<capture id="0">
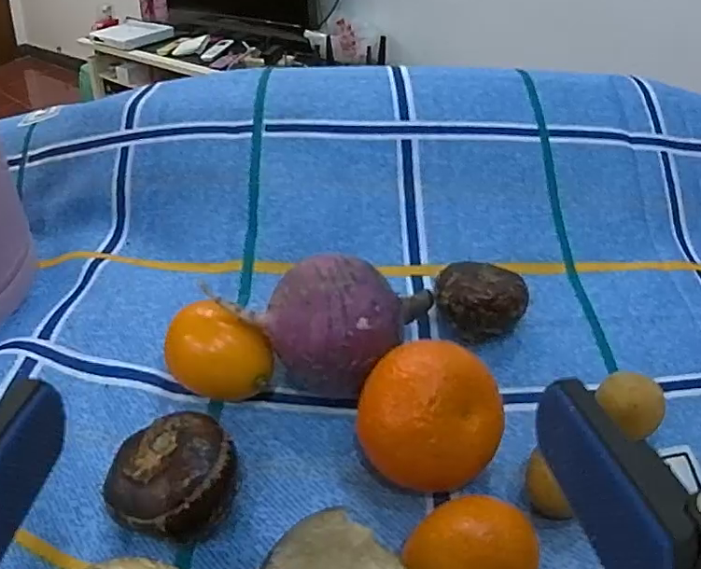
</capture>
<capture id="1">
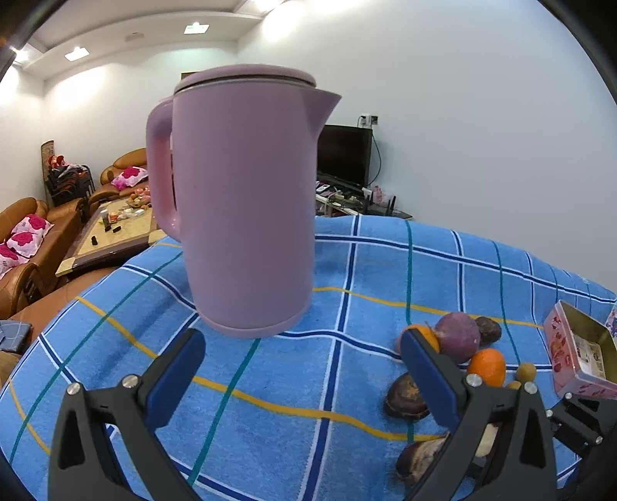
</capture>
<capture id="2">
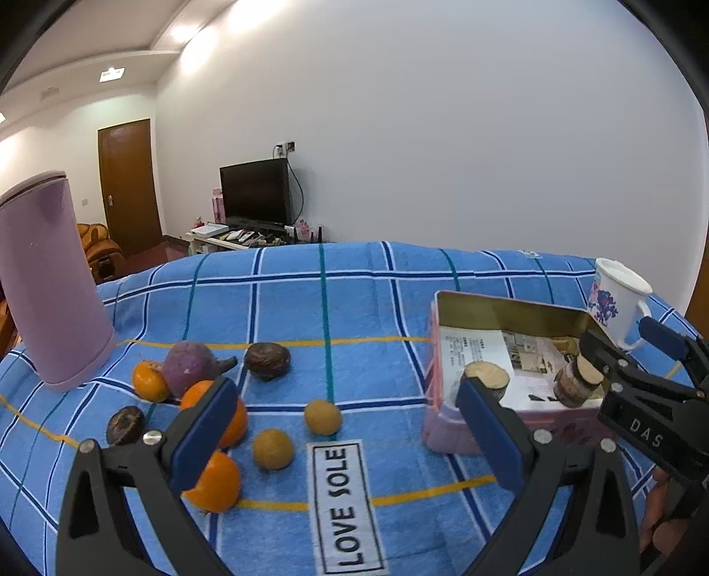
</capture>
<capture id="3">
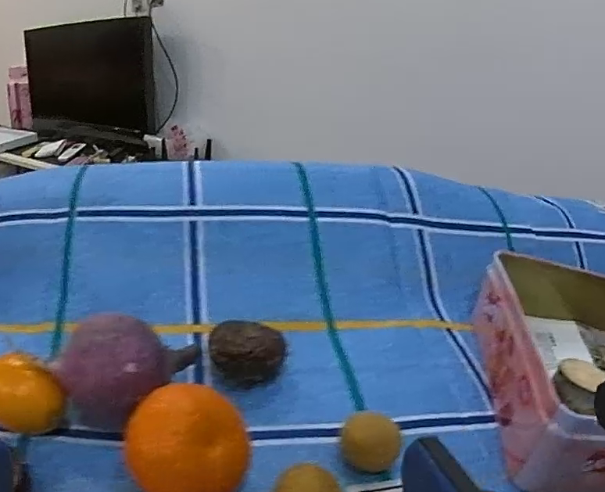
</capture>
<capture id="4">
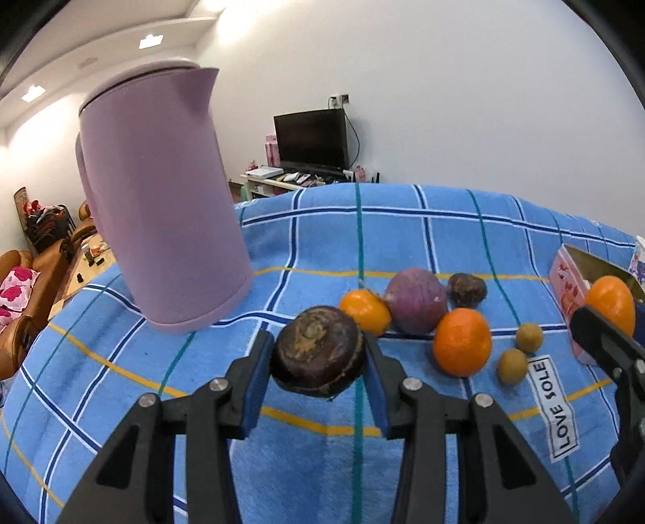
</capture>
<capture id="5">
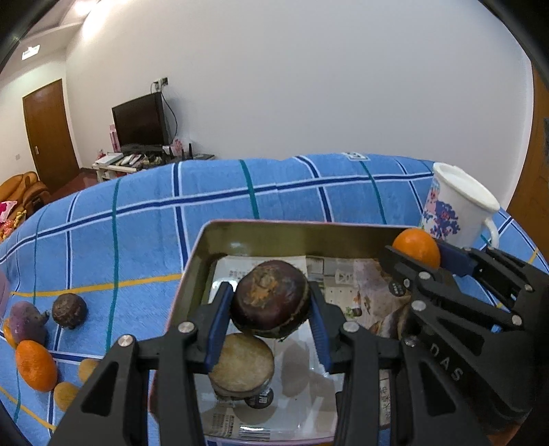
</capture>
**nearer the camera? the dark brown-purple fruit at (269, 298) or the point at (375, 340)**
the point at (375, 340)

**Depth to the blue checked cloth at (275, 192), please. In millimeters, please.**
approximately 215 mm

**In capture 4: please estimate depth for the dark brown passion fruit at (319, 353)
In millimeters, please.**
approximately 96 mm

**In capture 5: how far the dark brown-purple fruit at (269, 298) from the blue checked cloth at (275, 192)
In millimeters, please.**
approximately 140 mm

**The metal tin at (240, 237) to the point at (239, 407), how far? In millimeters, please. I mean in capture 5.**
approximately 132 mm

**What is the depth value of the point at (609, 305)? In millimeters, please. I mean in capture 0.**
approximately 248 mm

